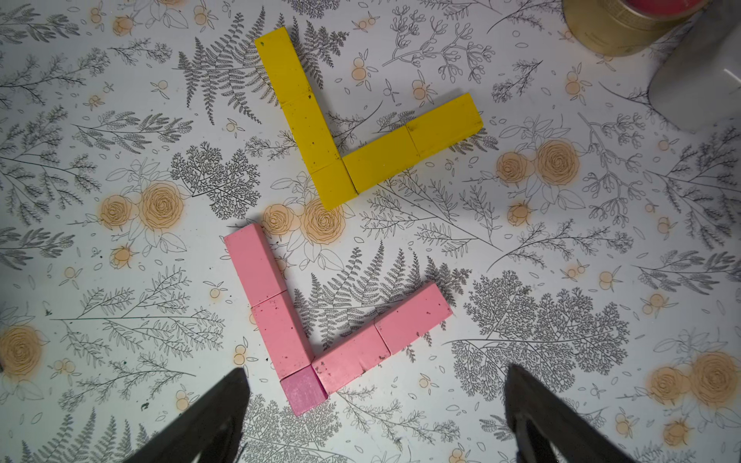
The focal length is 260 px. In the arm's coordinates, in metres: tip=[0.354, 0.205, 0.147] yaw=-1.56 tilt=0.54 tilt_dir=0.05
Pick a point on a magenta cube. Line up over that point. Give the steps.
Magenta cube: at (303, 391)
Spot straight below the gripper: (378, 306)
Error right in the image ≈ -0.062 m
Error up in the image ≈ -0.063 m
Image right, in the arm's axes = (cos(yaw), sin(yaw)) = (cos(-1.56), sin(-1.56)) = (0.011, -1.000)
Image up, in the arm's axes = (-sin(yaw), cos(yaw)) = (1.000, 0.011)
Move = error right · image right + error up · image up = -0.062 · (0.011, -1.000) + (-0.063) · (1.000, 0.011) = (-0.064, 0.061) m
Goal = tip + move = (0.354, 0.205) + (-0.064, 0.061) = (0.290, 0.266) m
Length of the move = √((-0.064)² + 0.061²) = 0.088 m
Lined up before moving (within 0.02 m)? 0.088 ≥ 0.02, so no
